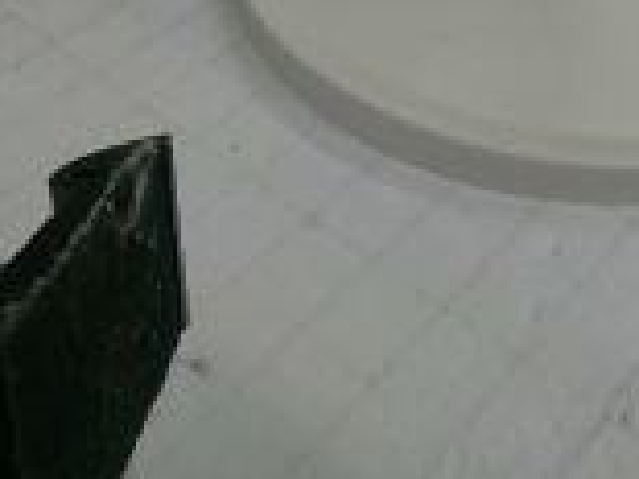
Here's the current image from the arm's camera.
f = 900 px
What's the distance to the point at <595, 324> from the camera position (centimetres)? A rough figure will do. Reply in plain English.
The point at <595, 324> is at a depth of 19cm.

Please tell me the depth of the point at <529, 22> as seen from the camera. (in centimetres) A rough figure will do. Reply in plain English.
From the viewpoint of this photo, the point at <529, 22> is 24cm away.

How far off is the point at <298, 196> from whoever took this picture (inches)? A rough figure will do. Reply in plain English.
The point at <298, 196> sits 8in from the camera.

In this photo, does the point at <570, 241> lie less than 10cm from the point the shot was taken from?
Nope

